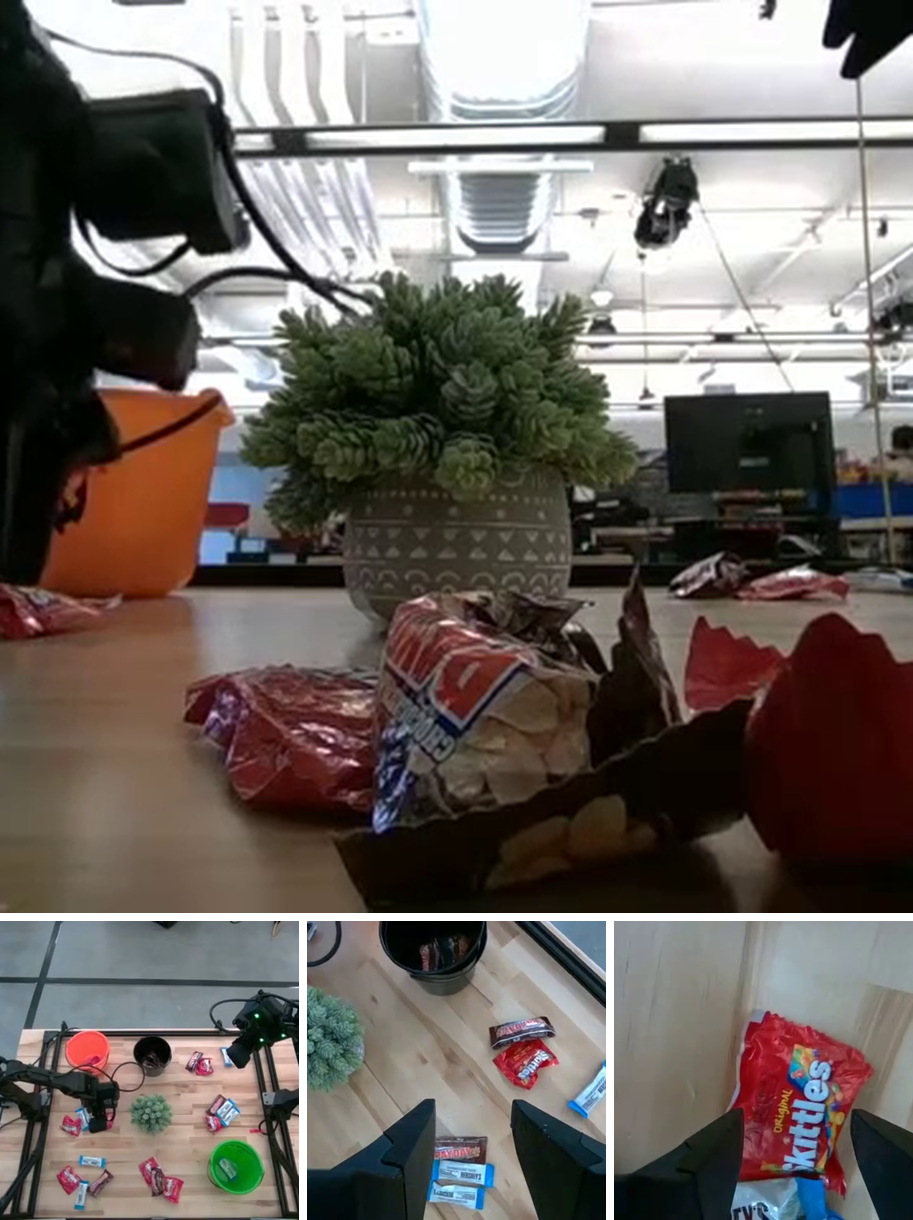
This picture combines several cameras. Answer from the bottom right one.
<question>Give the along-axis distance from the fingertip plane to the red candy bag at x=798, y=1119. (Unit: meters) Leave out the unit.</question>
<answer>0.006</answer>
